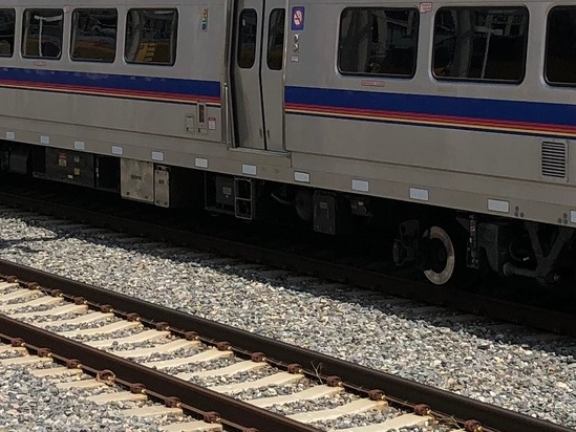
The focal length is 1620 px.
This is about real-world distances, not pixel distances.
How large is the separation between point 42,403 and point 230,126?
6.14 metres

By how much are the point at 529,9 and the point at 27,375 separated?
4.54 metres

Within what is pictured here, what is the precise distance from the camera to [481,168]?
41.4 ft

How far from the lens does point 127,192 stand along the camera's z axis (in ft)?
59.5

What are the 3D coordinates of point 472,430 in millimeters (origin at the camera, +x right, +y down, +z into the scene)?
(1063, 1229, 9451)

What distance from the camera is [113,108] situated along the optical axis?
17.8 meters

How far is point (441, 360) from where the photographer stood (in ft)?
36.9

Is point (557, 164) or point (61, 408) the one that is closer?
point (61, 408)

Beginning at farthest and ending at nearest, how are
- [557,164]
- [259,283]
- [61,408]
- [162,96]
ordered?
[162,96], [259,283], [557,164], [61,408]

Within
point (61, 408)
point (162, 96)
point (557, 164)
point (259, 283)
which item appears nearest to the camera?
point (61, 408)

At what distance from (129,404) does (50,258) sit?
5.86m

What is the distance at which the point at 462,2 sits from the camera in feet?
41.9

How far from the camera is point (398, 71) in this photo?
13.5 m

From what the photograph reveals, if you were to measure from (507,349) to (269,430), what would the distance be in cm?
274

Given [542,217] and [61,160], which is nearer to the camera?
[542,217]

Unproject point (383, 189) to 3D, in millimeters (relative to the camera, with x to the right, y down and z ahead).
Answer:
(812, -231, 13819)

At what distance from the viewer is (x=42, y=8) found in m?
19.3

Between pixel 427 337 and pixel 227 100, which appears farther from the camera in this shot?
pixel 227 100

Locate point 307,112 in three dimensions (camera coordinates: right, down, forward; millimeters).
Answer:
(182, -945, 14776)

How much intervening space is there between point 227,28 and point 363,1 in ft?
7.31

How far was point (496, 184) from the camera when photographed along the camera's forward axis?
1247cm

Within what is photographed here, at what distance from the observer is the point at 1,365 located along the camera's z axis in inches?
442

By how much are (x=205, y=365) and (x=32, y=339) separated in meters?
1.42
